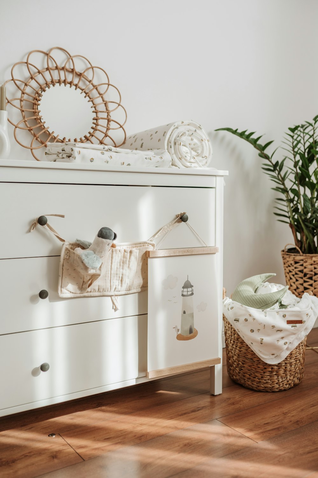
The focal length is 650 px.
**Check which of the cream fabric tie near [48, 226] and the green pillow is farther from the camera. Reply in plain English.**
The green pillow is further away.

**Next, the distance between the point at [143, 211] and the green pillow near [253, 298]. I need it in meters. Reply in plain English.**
About 0.65m apart.

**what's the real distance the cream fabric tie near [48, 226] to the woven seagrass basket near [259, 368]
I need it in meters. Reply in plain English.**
1.04m

